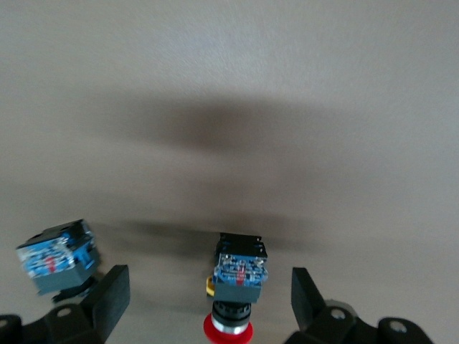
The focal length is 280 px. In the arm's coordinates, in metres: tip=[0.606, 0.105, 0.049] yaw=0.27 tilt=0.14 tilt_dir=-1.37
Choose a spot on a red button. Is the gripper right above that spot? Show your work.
Red button: at (237, 276)
Spot straight below the gripper: (215, 247)
Error right in the picture ≈ 0.014 m
Error up in the picture ≈ -0.015 m
Picture right, in the arm's axes = (cos(yaw), sin(yaw)) = (cos(0.27), sin(0.27)) = (0.964, 0.267)
Picture up, in the arm's axes = (-sin(yaw), cos(yaw)) = (-0.267, 0.964)
Move = error right · picture right + error up · picture up = 0.014 · (0.964, 0.267) + (-0.015) · (-0.267, 0.964) = (0.018, -0.011) m
New position = tip + move = (0.606, 0.105) + (0.018, -0.011) = (0.624, 0.094) m
Length of the move = √(0.018² + (-0.011)²) = 0.021 m
Lined up (within 0.02 m)? 0.021 ≥ 0.02, so no
